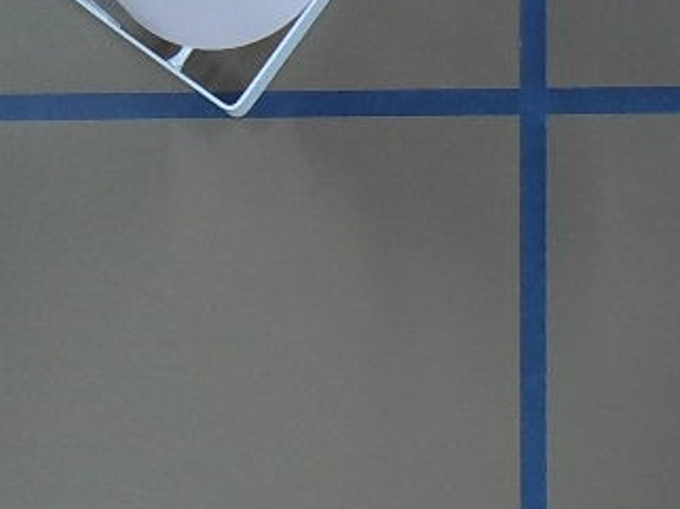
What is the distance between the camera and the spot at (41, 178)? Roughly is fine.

39 cm

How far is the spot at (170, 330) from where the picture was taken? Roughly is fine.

38 cm

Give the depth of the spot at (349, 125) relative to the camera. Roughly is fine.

38 cm

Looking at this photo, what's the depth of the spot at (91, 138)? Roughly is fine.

39 cm

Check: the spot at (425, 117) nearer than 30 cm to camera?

no

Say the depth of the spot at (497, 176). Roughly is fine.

37 cm

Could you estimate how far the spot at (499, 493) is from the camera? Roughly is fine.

37 cm

